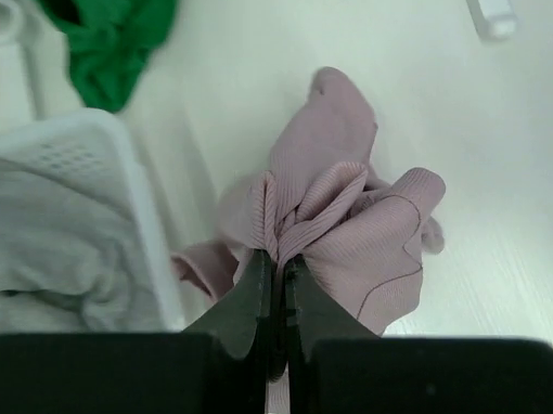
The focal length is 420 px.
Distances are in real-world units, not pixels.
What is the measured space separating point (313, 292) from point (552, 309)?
1.256 ft

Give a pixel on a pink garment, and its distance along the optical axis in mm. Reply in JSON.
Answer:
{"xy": [348, 220], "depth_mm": 154}

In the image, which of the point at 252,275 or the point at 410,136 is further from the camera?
the point at 410,136

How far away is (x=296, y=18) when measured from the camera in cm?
45.9

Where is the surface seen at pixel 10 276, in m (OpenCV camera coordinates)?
(-0.185, 0.049, 0.296)

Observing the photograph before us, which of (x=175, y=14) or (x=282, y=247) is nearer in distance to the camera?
(x=282, y=247)

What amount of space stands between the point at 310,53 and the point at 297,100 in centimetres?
5.5

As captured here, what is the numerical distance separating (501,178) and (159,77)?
0.369 metres

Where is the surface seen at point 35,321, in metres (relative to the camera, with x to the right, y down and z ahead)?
(-0.171, 0.081, 0.302)

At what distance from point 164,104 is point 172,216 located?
0.122 m

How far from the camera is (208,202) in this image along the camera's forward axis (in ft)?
1.413

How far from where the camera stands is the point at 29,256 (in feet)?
0.997

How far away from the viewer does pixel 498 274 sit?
39.4 cm

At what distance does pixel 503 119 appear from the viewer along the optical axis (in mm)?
420

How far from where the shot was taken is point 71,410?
3.1cm

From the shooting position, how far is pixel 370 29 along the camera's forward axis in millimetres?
450

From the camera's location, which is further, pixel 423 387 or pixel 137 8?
pixel 137 8

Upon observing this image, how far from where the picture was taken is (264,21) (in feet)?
1.514
